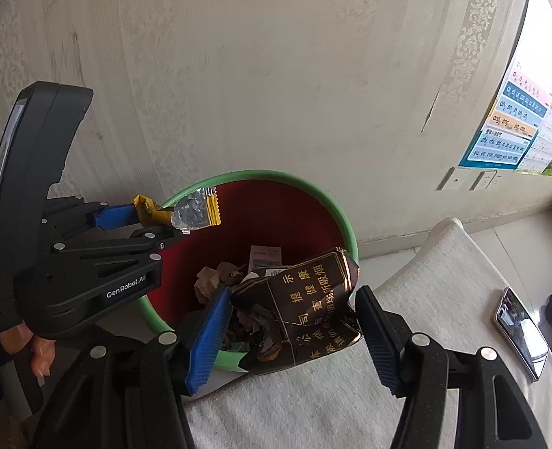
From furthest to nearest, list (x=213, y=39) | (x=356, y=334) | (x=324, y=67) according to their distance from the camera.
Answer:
(x=324, y=67)
(x=213, y=39)
(x=356, y=334)

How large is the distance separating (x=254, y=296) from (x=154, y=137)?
0.359 m

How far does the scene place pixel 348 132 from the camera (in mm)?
419

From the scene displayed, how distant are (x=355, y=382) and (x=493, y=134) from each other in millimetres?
693

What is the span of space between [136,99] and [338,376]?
0.439 meters

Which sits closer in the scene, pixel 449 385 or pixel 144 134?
pixel 449 385

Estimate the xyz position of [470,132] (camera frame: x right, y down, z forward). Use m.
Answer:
(0.468, -0.229, 0.439)

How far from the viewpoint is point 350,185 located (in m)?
0.533

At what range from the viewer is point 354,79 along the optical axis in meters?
0.333

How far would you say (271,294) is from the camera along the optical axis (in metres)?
0.108

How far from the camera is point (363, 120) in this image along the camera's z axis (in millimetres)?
401

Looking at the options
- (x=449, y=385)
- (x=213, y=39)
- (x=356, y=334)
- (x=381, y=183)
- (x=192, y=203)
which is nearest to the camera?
(x=449, y=385)

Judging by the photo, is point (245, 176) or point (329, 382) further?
point (245, 176)

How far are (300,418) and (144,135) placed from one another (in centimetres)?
43.6

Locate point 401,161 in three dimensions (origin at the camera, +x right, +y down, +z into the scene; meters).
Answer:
(0.277, -0.143, 0.495)

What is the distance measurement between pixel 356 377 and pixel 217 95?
1.303ft

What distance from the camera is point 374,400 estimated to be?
0.601 ft

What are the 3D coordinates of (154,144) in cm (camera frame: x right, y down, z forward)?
(-20.5, -13.3, 37.0)

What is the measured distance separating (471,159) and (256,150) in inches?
23.03

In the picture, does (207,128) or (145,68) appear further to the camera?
(207,128)

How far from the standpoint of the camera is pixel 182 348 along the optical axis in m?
0.074

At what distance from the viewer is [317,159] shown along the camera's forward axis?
45.8cm

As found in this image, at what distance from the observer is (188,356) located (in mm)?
71
